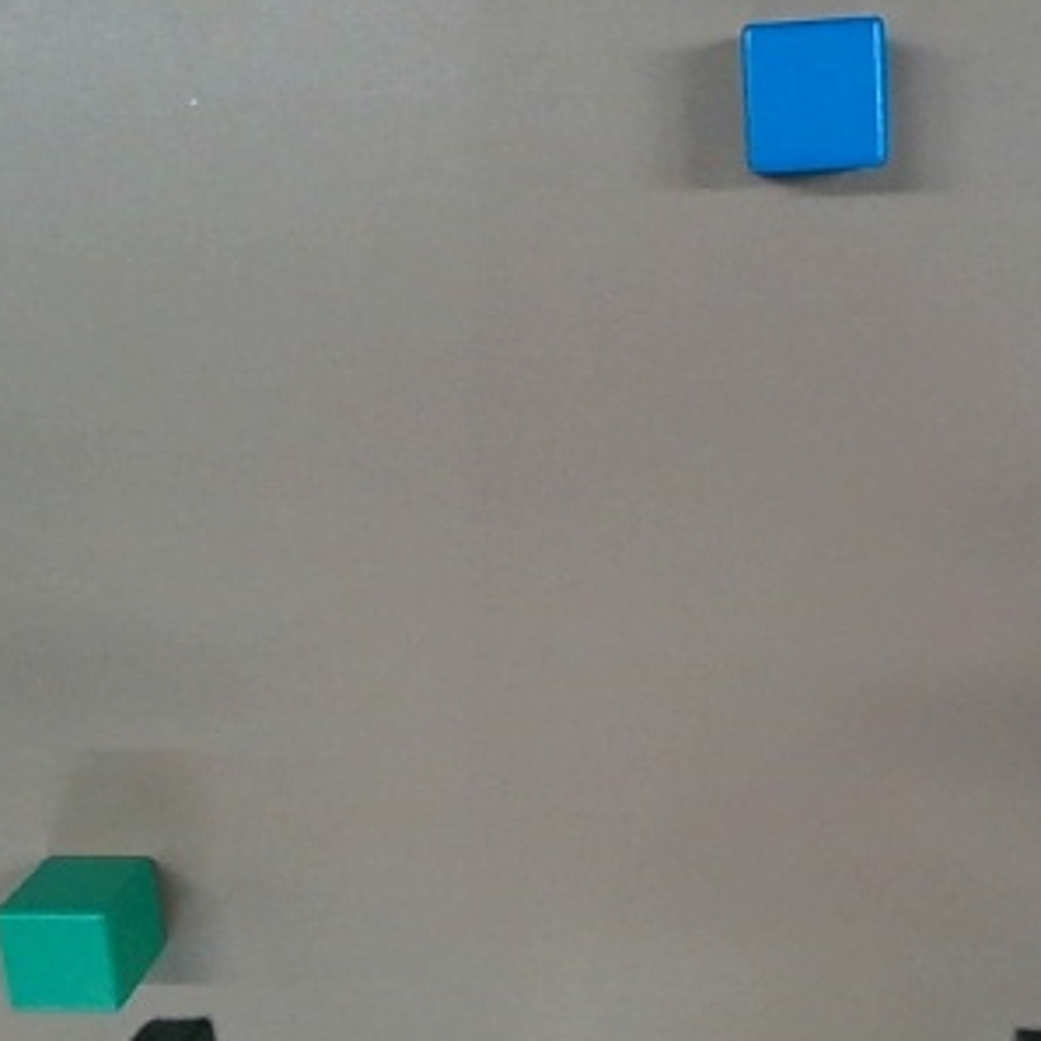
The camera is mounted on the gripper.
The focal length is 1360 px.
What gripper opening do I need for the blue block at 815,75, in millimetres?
I'd put it at 48mm.
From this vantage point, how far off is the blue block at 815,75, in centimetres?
Roughly 46.6cm.
